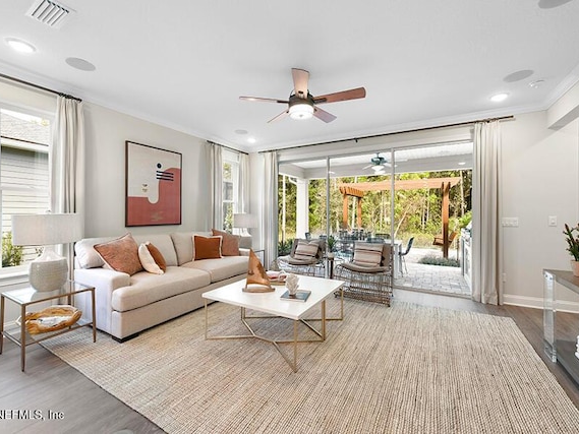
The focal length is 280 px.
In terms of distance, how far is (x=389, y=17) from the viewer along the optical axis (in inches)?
81.2

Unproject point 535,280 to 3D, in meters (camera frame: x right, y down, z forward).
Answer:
(3.25, 0.83, 3.84)

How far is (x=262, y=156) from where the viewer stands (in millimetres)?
5978

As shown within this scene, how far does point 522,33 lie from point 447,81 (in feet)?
2.75

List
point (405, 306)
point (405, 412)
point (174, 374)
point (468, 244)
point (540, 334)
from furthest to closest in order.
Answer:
point (468, 244), point (405, 306), point (540, 334), point (174, 374), point (405, 412)

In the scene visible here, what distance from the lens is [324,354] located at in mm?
2434

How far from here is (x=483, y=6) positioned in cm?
198

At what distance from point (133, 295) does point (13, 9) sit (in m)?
2.37

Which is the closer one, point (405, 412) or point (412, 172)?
point (405, 412)

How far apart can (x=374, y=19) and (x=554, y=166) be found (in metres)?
3.33

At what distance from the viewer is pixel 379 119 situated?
14.1ft

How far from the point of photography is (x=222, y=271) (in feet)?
12.6

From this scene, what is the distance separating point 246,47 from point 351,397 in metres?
2.82

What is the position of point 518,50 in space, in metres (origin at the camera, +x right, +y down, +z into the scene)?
(1.99, -1.46, 2.53)

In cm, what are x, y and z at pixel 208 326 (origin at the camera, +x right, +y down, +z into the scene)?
(-87, 117, 296)

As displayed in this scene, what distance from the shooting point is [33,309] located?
2826 mm

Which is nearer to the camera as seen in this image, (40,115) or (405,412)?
(405,412)

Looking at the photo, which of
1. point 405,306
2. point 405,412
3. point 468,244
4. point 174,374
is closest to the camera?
point 405,412

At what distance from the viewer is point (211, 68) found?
109 inches

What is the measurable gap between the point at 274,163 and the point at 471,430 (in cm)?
497

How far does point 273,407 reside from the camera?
1763 millimetres

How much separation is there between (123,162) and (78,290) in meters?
1.92

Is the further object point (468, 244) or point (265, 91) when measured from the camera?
point (468, 244)
